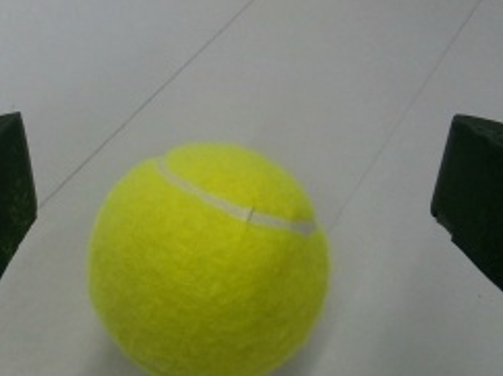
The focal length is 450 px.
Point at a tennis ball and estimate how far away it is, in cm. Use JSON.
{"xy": [210, 265], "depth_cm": 9.8}
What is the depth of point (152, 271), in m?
0.10
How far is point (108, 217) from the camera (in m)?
0.11
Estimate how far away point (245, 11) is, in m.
0.22
